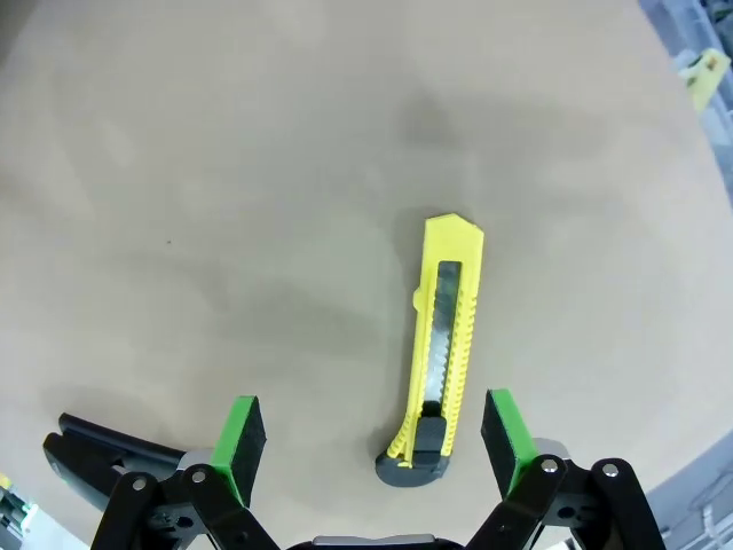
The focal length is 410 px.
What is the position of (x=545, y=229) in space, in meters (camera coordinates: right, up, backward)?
(0.072, 0.022, -0.157)

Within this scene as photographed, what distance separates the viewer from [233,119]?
14.4 cm

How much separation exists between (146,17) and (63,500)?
0.385 m

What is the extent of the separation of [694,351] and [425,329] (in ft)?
0.525

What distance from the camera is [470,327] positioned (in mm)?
169

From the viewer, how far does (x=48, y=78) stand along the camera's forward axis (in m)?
0.133

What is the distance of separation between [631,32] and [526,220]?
0.094 m

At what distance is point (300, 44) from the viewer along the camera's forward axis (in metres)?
0.132

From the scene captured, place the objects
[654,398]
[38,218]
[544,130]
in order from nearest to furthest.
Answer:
1. [544,130]
2. [38,218]
3. [654,398]

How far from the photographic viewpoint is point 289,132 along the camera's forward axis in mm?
146

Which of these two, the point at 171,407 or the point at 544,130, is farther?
the point at 171,407

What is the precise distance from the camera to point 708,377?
0.611 ft

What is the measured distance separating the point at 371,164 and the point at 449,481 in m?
0.179

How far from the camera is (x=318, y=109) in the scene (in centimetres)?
14.2

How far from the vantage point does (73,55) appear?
130 mm

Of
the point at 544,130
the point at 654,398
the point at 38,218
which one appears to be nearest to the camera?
the point at 544,130

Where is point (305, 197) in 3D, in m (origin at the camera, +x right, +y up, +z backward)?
(-0.024, 0.033, -0.156)

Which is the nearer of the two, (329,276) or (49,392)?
(329,276)

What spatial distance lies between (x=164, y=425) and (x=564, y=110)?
0.253m

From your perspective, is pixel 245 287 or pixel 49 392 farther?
pixel 49 392

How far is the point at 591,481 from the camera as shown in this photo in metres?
0.087

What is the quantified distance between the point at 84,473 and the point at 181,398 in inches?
3.29

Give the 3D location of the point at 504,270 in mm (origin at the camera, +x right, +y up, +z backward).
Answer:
(56, 6, -165)
